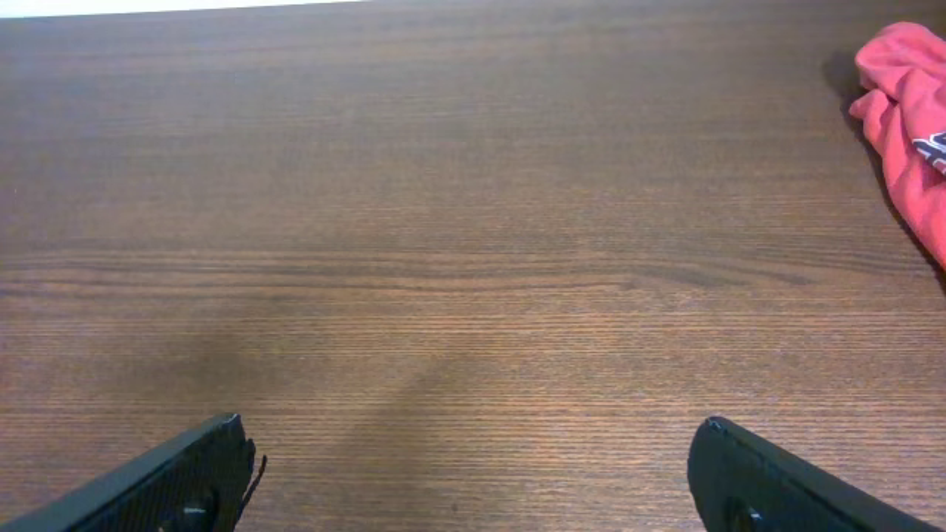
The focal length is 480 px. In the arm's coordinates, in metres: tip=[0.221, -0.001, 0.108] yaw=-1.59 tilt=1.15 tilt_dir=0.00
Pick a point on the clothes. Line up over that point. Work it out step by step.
Clothes: pixel (903, 110)
Going straight down, the gripper lands: below the image
Error right in the image: about 0.297 m
Error up in the image: about 0.266 m
Image right, in the arm's axes = (cos(yaw), sin(yaw)) = (cos(-1.59), sin(-1.59)) = (-0.019, -1.000)
Image up, in the arm's axes = (-sin(yaw), cos(yaw)) = (1.000, -0.019)
Move = error right * image right + error up * image up = 0.297 * (-0.019, -1.000) + 0.266 * (1.000, -0.019) = (0.260, -0.302) m
Goal = tip + move = (0.221, -0.001) + (0.260, -0.302) = (0.481, -0.303) m
Length of the move = sqrt(0.260^2 + (-0.302)^2) = 0.399 m
Lined up before moving (within 0.02 m)? 0.399 >= 0.02, so no
